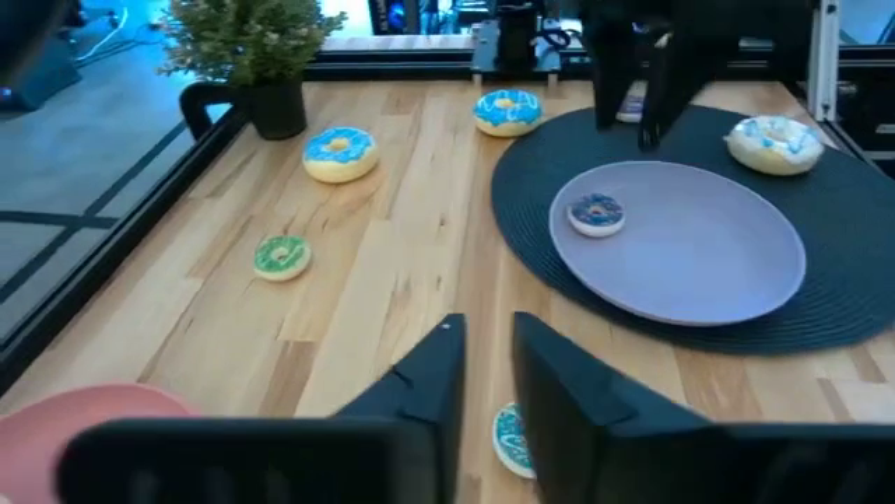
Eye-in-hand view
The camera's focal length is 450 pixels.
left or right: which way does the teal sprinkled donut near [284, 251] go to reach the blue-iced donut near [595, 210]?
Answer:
right
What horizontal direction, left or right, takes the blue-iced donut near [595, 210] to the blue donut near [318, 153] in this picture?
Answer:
left
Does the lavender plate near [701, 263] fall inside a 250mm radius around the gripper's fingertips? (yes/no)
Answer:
No
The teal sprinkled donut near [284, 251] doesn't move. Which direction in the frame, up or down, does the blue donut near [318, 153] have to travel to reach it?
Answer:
down
